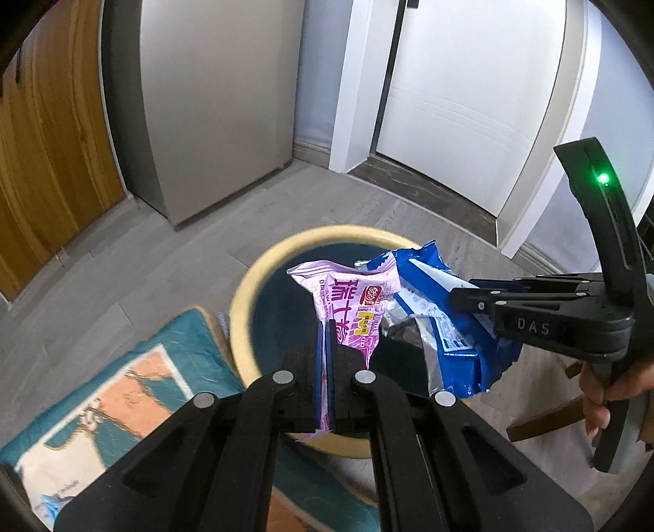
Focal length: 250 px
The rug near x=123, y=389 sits 17 cm from the camera.
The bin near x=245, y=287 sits 24 cm from the camera.
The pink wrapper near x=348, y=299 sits 13 cm from the camera.
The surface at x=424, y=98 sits 87 cm from the camera.
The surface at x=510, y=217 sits 77 cm from the camera.
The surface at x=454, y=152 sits 93 cm from the camera.
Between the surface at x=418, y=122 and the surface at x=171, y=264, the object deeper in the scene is the surface at x=418, y=122.
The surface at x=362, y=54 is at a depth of 62 cm.
